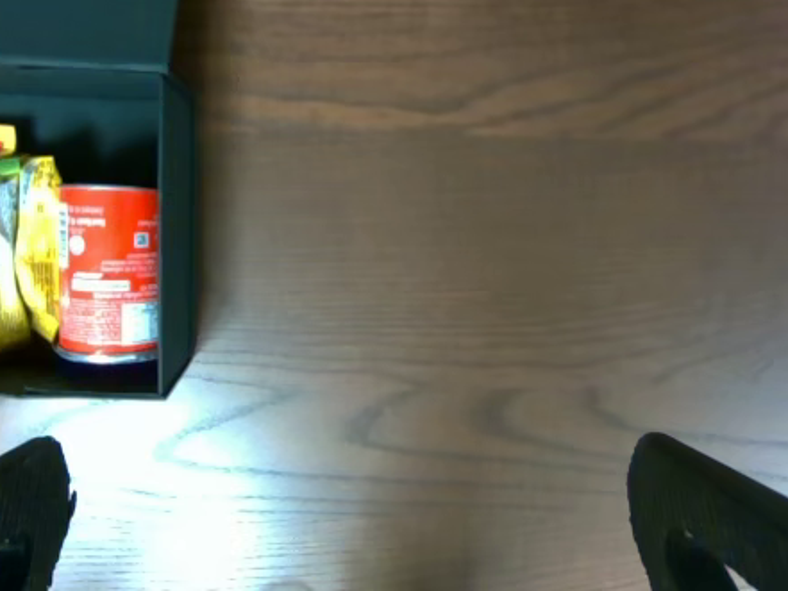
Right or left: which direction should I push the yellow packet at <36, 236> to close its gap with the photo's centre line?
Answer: right
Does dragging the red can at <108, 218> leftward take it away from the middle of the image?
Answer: yes
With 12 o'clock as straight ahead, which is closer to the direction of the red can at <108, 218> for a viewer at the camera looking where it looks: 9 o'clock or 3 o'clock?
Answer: 9 o'clock
